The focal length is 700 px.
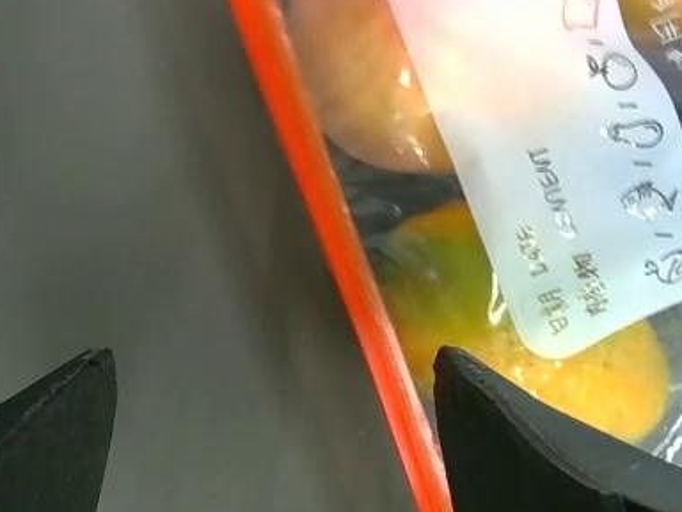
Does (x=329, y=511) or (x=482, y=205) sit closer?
(x=482, y=205)

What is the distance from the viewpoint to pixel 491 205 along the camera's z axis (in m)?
0.172

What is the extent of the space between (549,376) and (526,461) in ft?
0.315

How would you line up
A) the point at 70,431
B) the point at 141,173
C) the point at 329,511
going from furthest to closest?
1. the point at 329,511
2. the point at 141,173
3. the point at 70,431

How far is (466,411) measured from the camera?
0.126 meters

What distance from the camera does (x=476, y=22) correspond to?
0.556 feet

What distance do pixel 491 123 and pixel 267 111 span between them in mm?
75

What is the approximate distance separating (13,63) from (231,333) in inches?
3.81

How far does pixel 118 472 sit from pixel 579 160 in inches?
5.81

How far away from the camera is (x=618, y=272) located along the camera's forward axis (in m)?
0.183

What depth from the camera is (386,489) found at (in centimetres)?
24.0

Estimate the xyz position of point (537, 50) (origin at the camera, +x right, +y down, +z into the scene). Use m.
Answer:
(0.047, -0.049, 0.173)

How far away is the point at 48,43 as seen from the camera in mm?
180

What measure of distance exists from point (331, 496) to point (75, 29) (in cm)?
16.4

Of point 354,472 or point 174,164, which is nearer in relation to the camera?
point 174,164

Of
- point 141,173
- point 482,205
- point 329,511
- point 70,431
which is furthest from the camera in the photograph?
point 329,511

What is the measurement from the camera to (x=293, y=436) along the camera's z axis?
220 millimetres

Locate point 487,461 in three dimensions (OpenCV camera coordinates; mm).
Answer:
(24, 33, 114)

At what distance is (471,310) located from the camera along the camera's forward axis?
18.2 centimetres

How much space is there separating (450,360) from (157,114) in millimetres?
111

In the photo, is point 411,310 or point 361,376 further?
point 361,376

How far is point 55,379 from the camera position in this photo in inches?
4.70

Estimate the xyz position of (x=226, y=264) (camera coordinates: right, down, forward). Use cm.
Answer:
(-3.5, 0.2, 20.8)
